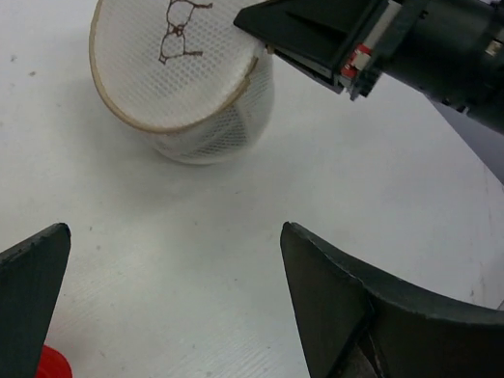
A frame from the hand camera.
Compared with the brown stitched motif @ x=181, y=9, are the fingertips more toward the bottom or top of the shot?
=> Bottom
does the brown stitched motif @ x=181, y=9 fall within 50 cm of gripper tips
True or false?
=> True
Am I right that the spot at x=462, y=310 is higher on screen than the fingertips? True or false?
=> False
